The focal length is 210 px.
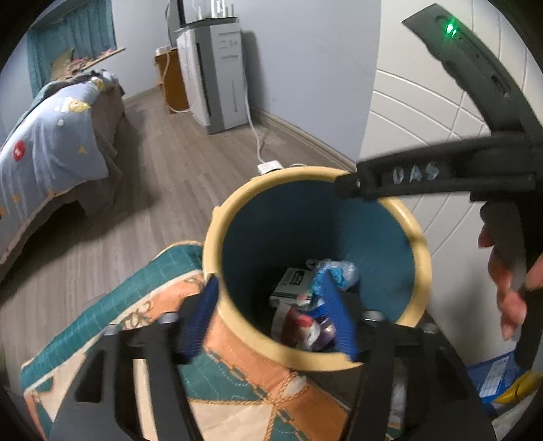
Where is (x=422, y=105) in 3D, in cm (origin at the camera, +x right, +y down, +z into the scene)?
(23.8, -18.8, 22.6)

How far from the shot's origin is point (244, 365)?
0.503 feet

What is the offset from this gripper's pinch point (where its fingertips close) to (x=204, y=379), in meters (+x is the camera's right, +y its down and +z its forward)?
(-0.061, 0.107, 0.013)

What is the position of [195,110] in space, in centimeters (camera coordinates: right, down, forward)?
(-42.5, -63.5, 98.4)

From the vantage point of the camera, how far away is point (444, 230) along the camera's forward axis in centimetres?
28.2

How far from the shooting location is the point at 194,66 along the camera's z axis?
67.7 cm

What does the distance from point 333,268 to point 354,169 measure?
1.310 ft

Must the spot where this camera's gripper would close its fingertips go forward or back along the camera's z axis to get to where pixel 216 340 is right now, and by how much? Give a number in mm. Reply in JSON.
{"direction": "forward", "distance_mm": 38}

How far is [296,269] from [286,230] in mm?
130

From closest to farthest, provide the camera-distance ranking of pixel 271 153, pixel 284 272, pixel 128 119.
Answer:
1. pixel 284 272
2. pixel 271 153
3. pixel 128 119

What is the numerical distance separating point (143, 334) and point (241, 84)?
1.060m

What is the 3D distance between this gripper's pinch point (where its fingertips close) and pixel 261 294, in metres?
0.265

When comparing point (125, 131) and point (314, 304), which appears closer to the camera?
point (314, 304)

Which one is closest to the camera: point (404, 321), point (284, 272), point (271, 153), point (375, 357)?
point (375, 357)

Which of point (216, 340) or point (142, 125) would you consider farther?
point (142, 125)

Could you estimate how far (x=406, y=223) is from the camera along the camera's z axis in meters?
0.225

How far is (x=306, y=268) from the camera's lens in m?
0.439

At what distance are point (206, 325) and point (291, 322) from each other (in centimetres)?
24.4

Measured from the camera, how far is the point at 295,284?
376 millimetres

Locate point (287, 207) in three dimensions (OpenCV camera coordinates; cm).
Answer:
(2.3, -2.5, 31.0)

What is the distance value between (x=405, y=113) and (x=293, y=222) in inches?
10.86

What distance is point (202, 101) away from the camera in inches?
32.21

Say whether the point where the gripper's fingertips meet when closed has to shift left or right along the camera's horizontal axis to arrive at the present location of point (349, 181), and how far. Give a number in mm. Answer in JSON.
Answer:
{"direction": "right", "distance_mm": 54}

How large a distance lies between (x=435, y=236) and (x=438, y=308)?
18.3 cm

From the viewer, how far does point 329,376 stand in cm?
31.6

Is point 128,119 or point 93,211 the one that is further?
point 128,119

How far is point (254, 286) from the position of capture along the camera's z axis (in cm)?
35.2
